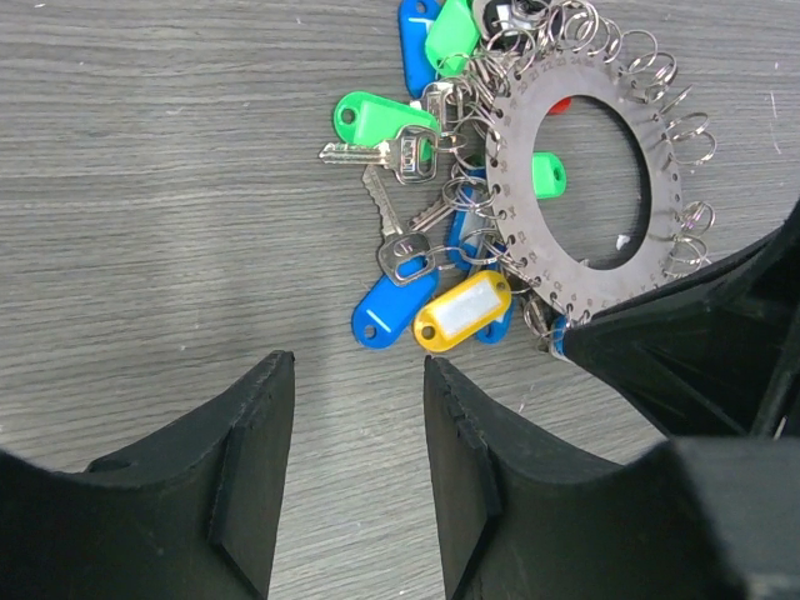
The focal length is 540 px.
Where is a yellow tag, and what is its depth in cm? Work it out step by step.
Pixel: (456, 315)
Edges: (417, 340), (508, 282)
Size in pixels = sqrt((508 - 417)^2 + (340 - 282)^2) = 108 px
Real size: about 4.9 cm
Distance = focal length * real size / size in pixels = 540 * 4.9 / 108 = 24.5 cm
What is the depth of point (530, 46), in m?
0.258
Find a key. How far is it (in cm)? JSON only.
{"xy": [400, 155], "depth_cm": 23.4}
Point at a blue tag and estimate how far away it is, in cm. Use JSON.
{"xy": [423, 75], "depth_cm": 23.6}
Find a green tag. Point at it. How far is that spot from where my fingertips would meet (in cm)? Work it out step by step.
Where the fingertips would meet: pixel (357, 368), depth: about 14.9 cm
Green tag: pixel (548, 169), depth: about 25.7 cm
Forward = object depth - fingertip depth = 25.7 - 14.9 = 10.8 cm
Right of the fingertips: about 8.9 cm
Down from the fingertips: about -8.2 cm
Total distance = sqrt(forward^2 + right^2 + down^2) = sqrt(10.8^2 + 8.9^2 + (-8.2)^2) = 16.2 cm
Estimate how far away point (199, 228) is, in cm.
20.4
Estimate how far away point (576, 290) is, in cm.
25.2
